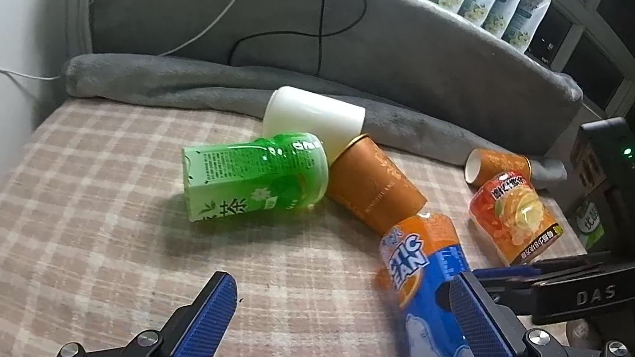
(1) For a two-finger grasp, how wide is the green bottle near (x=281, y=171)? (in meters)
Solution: 0.053 meters
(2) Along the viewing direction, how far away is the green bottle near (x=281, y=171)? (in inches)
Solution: 9.0 inches
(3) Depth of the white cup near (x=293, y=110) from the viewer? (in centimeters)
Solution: 28.3 centimeters
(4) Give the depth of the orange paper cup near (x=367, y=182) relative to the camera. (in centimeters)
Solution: 25.6 centimeters
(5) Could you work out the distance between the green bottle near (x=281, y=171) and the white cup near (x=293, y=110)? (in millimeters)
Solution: 83 millimeters
